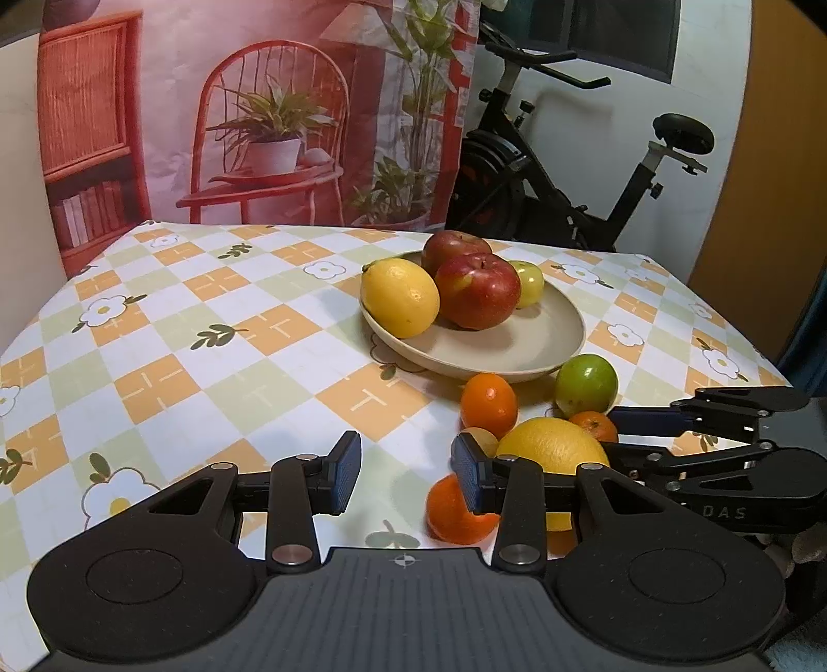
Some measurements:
After a horizontal flip of the picture, would the green apple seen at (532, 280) sit further to the left or right than the yellow citrus fruit seen at (400, 295)?

left

Splitting the photo down the middle, which half would be safe to throw away if the part of the beige plate seen at (544, 334) is needed, left or right?

left

Which direction word would guide someone correctly about where the green apple is relative to the yellow citrus fruit seen at (400, 295), left or right?

right

